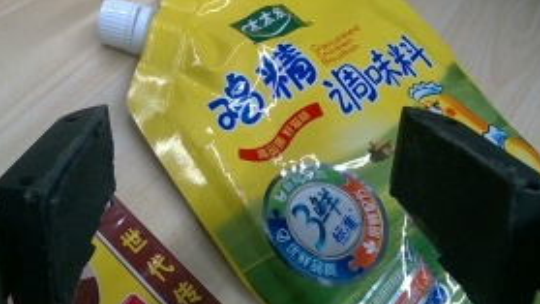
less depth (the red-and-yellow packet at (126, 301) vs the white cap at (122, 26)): the red-and-yellow packet
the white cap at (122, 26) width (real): 2.0 cm
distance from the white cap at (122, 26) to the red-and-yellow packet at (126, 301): 10.4 cm
